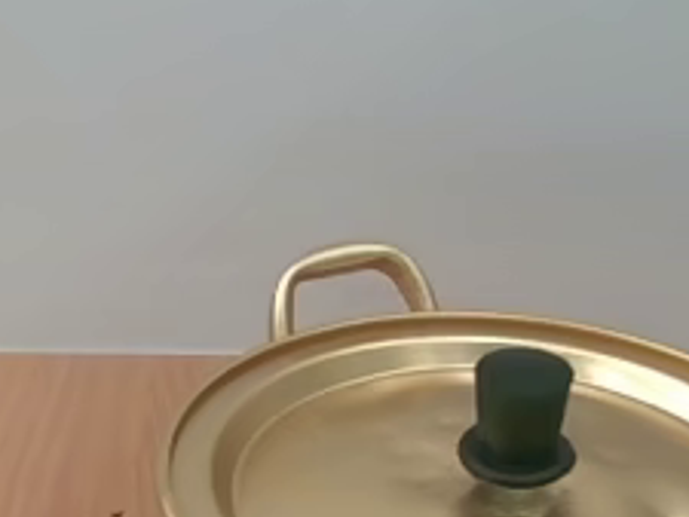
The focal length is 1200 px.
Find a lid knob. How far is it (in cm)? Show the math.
Location: (515, 448)
Edges: (517, 347), (517, 487)
Size in pixels = 487 − 347 = 140 px
Physical size ≈ 3.3 cm
Depth = focal length × physical size / size in pixels = 1200 × 3.3 / 140 = 28.3 cm
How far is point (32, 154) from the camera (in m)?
0.45
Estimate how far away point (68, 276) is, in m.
0.48
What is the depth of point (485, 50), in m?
0.43
